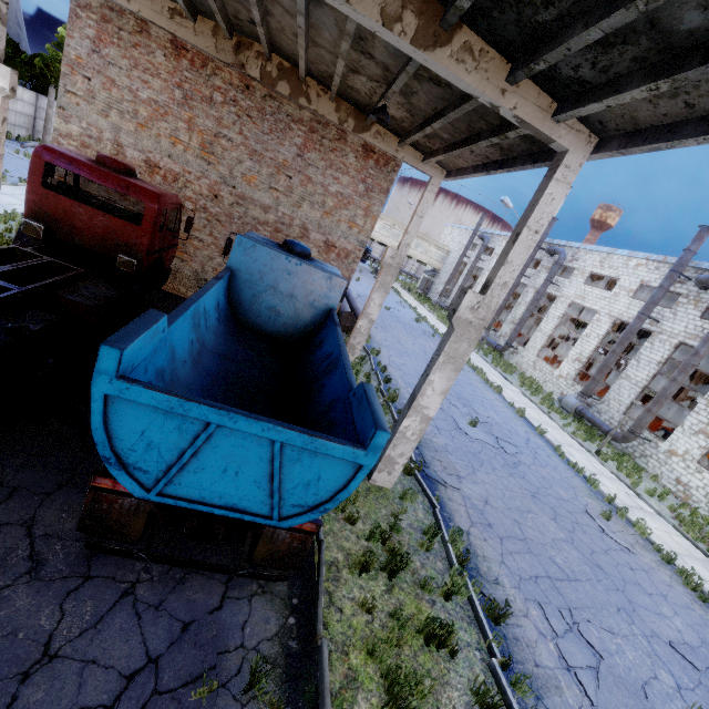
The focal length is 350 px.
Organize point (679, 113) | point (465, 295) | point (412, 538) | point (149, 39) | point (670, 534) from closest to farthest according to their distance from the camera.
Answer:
1. point (679, 113)
2. point (465, 295)
3. point (412, 538)
4. point (149, 39)
5. point (670, 534)

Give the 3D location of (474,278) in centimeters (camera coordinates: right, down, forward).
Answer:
(1731, -1093, 5106)

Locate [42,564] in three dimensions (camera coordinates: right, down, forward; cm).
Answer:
(-372, 251, 423)

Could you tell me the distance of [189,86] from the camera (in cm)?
1113

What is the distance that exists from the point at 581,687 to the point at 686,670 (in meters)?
3.44

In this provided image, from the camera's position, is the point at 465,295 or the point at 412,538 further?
the point at 412,538

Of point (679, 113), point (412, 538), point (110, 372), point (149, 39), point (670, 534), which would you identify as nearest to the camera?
point (110, 372)

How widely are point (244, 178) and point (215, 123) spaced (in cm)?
177

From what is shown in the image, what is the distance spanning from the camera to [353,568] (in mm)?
5867

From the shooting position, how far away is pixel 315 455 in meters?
3.82

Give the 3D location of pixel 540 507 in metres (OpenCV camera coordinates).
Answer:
(5.59, 4.63, 10.69)

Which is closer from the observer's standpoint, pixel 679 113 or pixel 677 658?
pixel 679 113

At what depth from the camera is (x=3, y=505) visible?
4648mm

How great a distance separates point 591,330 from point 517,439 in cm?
1561

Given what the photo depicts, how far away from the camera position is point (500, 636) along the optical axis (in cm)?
570

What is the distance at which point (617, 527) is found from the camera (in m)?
11.7

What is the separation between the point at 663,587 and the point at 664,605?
925mm

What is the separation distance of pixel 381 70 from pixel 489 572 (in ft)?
36.6

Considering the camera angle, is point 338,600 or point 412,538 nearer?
point 338,600

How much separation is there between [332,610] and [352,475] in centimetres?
275

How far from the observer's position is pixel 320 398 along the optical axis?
602cm

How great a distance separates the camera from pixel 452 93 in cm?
731

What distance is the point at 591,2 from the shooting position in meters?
3.88
